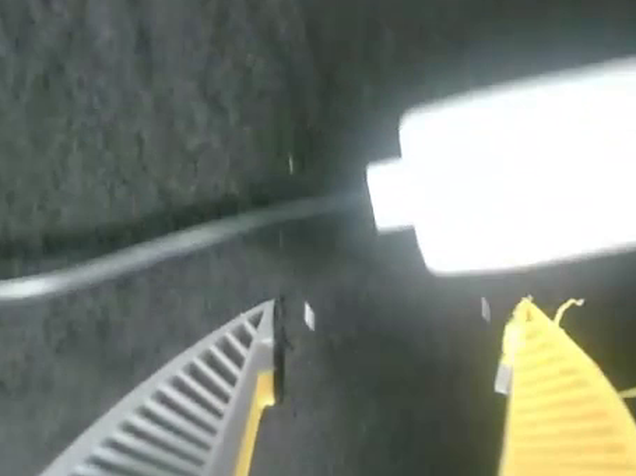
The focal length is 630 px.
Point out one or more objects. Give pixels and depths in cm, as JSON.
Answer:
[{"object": "white socket block", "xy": [555, 164], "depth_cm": 11.5}, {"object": "white plug stub", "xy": [392, 193], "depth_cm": 12.9}]

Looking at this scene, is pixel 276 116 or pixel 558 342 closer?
pixel 558 342

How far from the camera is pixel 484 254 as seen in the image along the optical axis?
0.406ft

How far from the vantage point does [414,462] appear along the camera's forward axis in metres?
0.162

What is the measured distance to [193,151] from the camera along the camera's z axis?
136 mm

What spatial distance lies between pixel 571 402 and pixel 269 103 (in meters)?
0.080

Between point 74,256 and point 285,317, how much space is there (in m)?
0.049

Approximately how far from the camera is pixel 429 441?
0.525 feet

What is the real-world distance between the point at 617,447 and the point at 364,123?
0.077 m

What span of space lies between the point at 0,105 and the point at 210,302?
6.0 cm

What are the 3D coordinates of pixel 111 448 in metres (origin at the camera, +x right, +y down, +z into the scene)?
(-0.028, 0.029, 0.089)

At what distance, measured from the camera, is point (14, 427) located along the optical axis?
0.160 meters

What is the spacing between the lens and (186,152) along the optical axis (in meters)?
0.136

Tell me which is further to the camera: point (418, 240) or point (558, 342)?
point (418, 240)

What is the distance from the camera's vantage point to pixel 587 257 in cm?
14.2

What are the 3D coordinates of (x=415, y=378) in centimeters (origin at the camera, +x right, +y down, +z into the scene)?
(2.4, 3.4, 15.4)

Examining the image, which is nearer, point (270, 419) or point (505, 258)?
point (505, 258)

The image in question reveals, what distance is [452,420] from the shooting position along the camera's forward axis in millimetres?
158
